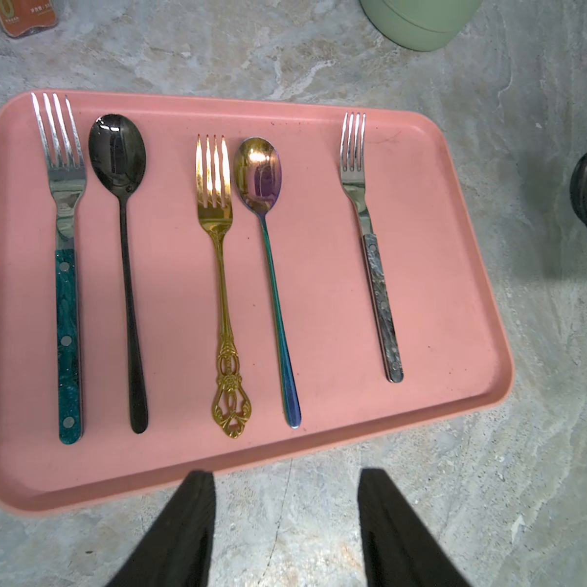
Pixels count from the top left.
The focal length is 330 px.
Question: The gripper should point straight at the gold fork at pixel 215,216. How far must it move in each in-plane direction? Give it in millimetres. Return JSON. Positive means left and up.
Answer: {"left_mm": 56, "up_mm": 24}

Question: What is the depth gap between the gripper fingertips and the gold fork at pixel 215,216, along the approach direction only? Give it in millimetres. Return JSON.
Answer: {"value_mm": 191}

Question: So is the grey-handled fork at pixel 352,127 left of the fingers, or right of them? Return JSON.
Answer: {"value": "right"}

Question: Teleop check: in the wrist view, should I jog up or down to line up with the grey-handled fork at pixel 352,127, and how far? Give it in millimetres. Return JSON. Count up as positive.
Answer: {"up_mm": 81}

